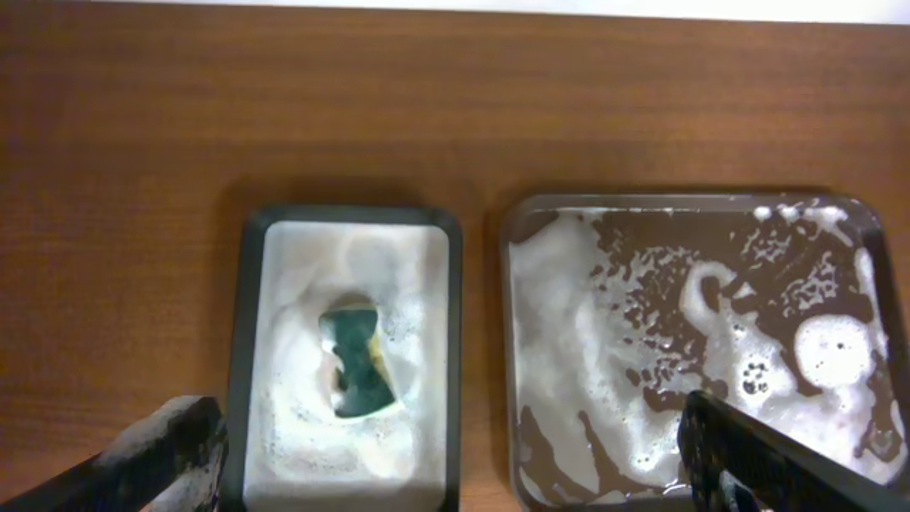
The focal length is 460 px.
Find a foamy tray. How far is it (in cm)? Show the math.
Pixel: (282, 249)
Edges: (232, 357), (460, 360)
Apparent span = sqrt((460 - 232)^2 + (360 - 357)^2) = 228 px
Actual span: about 19.8 cm
Depth = focal length * actual span / apparent span = 460 * 19.8 / 228 = 39.9 cm
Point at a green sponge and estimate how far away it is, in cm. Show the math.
Pixel: (351, 320)
Edges: (348, 308), (366, 414)
Apparent span = sqrt((366 - 348)^2 + (414 - 308)^2) = 108 px
Actual span: about 8.9 cm
Depth = focal length * actual span / apparent span = 460 * 8.9 / 108 = 37.9 cm
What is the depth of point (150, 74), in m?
0.45
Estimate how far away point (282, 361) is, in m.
0.41
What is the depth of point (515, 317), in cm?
43.6
